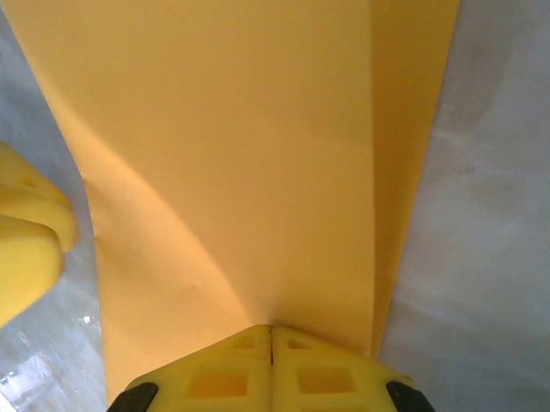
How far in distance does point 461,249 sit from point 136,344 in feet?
0.37

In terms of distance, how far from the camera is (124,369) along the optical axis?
0.449 ft

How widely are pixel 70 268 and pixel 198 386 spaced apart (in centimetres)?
9.9

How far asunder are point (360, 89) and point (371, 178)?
16 millimetres

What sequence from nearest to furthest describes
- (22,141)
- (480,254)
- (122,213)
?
(480,254) < (122,213) < (22,141)

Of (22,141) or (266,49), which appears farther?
(22,141)

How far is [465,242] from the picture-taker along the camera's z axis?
0.06 meters

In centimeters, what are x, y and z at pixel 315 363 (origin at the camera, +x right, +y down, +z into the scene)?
(0.8, 3.1, 7.1)

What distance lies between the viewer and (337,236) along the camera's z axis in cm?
7.4

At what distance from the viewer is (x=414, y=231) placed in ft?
0.22

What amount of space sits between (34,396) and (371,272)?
0.736 feet

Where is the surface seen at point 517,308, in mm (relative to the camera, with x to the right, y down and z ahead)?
(42, 18, 62)

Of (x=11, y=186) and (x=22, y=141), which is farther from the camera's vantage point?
(x=22, y=141)

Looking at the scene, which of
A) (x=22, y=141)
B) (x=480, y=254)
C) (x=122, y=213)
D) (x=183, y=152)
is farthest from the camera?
(x=22, y=141)

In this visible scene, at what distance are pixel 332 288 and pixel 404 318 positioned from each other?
0.02m

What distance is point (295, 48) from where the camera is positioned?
0.224 feet

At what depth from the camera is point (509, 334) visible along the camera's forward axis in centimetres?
6.3

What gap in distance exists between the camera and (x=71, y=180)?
0.407 feet

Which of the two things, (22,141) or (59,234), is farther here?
(22,141)

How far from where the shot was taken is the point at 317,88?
0.07 m

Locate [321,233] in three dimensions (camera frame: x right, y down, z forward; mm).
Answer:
(10, 6, 76)

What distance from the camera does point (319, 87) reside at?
6.8 cm
